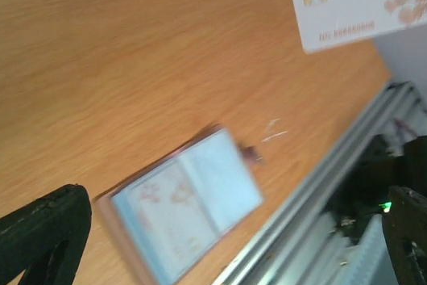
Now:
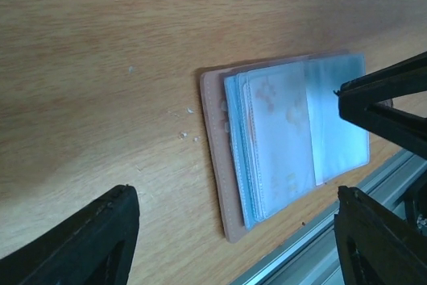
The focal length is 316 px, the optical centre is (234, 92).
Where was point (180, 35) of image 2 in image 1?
[73, 183]
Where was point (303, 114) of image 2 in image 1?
[187, 191]
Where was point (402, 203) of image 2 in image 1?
[327, 212]
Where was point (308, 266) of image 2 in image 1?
out of view
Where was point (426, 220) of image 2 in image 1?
[353, 220]
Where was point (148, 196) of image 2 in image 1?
out of view
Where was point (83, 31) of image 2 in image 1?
[3, 213]
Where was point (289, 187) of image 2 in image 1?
[193, 248]
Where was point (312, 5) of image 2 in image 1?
[177, 108]
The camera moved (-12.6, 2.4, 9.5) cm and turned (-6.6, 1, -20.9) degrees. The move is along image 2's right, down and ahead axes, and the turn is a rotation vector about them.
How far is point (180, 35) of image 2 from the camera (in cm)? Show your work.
Same point in image 1: (73, 183)
Lens distortion: small
Without the rotation = (73, 183) rotated by (6.6, -1, 20.9) degrees = (53, 83)
Parallax in x = 53 - 180 = -127 px
Pixels from centre = 53 - 234 = -181 px
Depth = (focal length · move right - pixels from centre · move ahead) / parallax = (316 · (-12.6) - (-181) · 9.5) / (-127) = (-3981.6 - (-1719.5)) / (-127) = -2262.1 / (-127) = 17.8 cm
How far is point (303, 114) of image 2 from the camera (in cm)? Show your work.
Same point in image 1: (187, 191)
Lens distortion: small
Without the rotation = (187, 191) rotated by (6.6, -1, 20.9) degrees = (158, 130)
Parallax in x = 158 - 303 = -145 px
Pixels from centre = 158 - 234 = -76 px
Depth = (focal length · move right - pixels from centre · move ahead) / parallax = (316 · (-12.6) - (-76) · 9.5) / (-145) = (-3981.6 - (-722)) / (-145) = -3259.6 / (-145) = 22.5 cm
